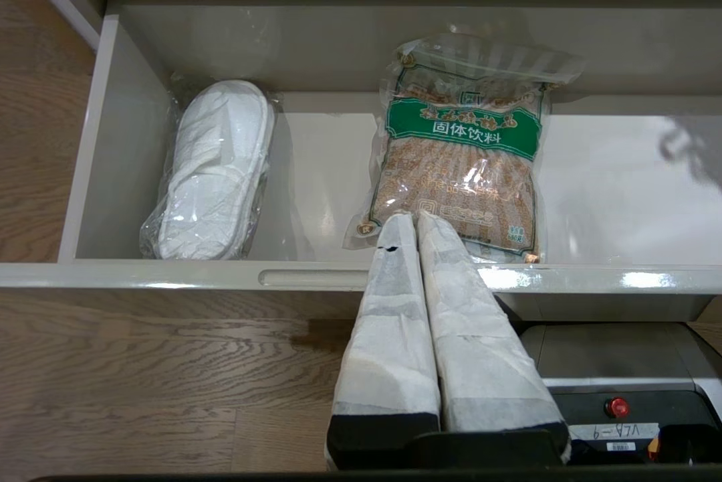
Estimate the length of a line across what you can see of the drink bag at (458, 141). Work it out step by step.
Actual size ≈ 19.1 cm
Edges: (382, 127), (535, 156)
Size in pixels = √((535 − 382)² + (156 − 127)²) = 156 px
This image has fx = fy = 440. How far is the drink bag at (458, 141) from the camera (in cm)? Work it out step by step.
Depth = focal length × actual size / size in pixels = 440 × 19.1 / 156 = 53.9 cm
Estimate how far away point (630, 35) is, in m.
0.473
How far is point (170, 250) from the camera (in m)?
0.429
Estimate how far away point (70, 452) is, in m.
0.839
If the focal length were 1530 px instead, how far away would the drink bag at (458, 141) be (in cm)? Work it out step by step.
Depth = focal length × actual size / size in pixels = 1530 × 19.1 / 156 = 187.3 cm
